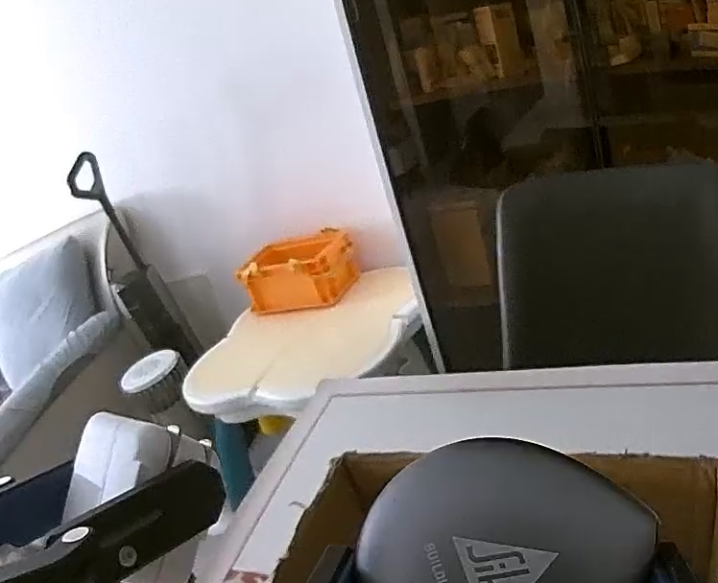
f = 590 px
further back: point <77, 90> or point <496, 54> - Point <77, 90>
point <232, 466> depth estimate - 5.0 ft
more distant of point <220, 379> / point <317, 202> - Point <317, 202>
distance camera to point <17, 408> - 5.2 ft
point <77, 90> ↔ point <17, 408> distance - 3.6 ft
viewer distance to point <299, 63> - 5.1 ft
